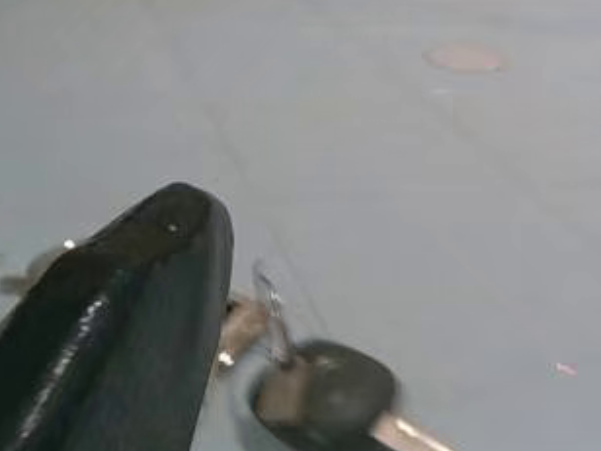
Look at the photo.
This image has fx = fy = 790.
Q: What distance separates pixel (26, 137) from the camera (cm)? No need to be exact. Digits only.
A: 34
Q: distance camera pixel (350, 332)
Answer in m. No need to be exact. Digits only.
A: 0.23
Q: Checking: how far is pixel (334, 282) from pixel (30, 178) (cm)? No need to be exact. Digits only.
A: 13
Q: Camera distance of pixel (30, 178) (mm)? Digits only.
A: 311
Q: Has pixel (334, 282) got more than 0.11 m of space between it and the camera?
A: Yes.
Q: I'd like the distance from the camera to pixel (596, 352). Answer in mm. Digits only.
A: 223
